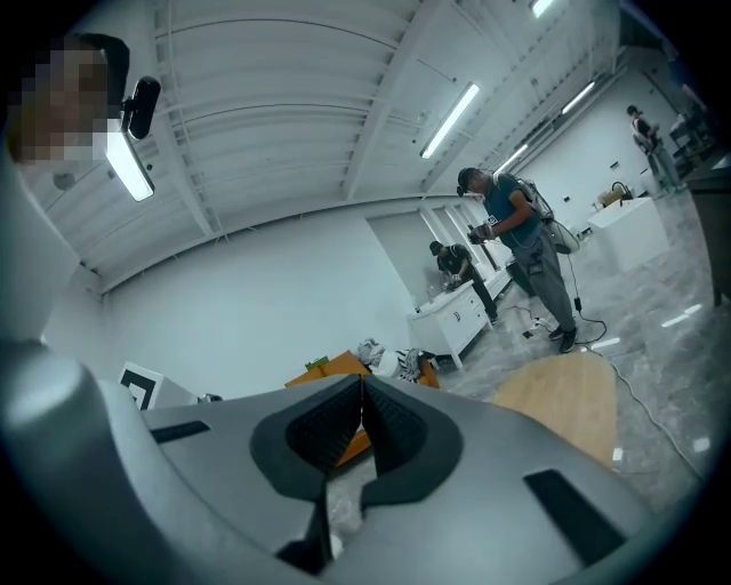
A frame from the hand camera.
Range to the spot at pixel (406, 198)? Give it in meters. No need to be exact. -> 3.24
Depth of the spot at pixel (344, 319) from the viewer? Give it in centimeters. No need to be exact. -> 199
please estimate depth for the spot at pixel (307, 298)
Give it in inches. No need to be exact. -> 76
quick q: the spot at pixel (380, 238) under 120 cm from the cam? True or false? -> false
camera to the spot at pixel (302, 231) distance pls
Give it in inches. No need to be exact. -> 87
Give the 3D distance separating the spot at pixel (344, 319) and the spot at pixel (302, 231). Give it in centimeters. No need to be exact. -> 132
